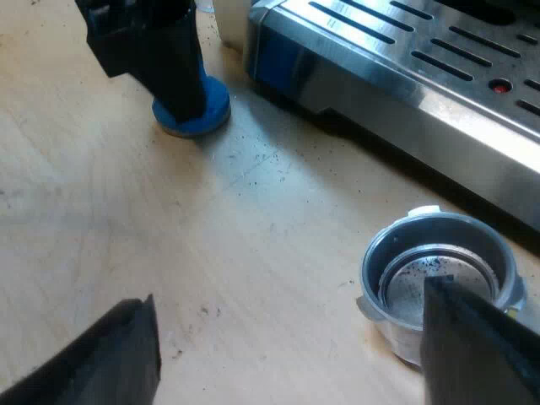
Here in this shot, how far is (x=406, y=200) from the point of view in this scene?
279mm

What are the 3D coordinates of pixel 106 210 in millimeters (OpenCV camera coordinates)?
(-97, -1, 293)

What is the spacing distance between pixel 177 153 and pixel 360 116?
0.375 ft

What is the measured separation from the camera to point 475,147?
23.5 cm

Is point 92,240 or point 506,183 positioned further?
point 92,240

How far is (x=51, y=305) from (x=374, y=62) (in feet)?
0.665

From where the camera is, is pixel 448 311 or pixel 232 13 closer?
pixel 448 311

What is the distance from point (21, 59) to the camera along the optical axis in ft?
1.320

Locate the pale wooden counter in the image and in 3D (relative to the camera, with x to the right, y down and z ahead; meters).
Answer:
(253, 219), at (-0.013, 0.004, 0.279)

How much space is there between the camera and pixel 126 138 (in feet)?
1.086

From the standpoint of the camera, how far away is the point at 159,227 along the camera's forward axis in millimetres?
281

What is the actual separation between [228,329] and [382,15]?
191 millimetres

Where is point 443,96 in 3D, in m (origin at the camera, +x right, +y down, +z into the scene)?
(0.079, -0.055, 0.246)

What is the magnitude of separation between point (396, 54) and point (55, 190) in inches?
8.19

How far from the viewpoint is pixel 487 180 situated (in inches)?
9.43

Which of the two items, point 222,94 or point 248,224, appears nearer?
point 248,224

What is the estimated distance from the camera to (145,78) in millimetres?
273

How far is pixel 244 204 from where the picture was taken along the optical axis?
0.287 meters

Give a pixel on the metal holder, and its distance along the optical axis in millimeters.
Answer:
(405,271), 234 millimeters
